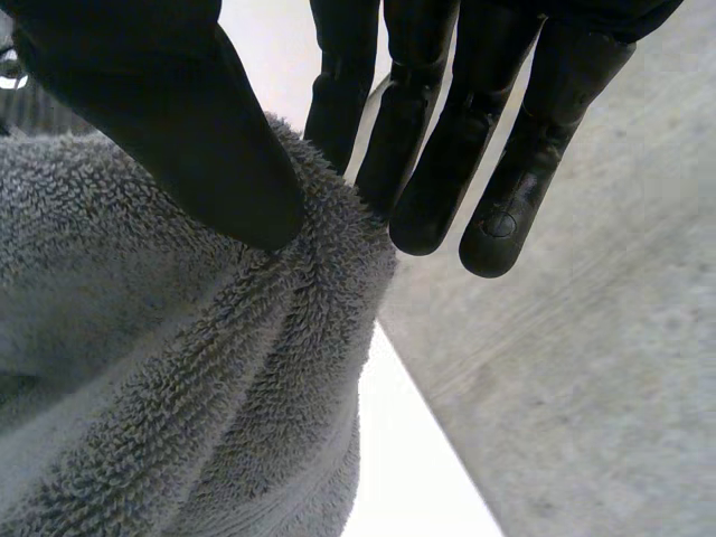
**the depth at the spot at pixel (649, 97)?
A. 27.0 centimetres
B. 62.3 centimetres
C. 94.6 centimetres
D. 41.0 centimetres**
B.

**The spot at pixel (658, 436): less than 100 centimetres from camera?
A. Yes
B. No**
A.

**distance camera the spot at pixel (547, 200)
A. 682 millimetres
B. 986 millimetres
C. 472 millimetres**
A.

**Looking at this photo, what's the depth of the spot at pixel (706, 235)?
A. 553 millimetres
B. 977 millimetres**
A.

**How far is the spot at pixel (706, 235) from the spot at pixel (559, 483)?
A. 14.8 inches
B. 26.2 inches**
A.

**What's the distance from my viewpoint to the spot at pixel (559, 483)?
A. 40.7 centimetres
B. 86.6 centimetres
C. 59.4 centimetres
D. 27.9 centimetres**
C.

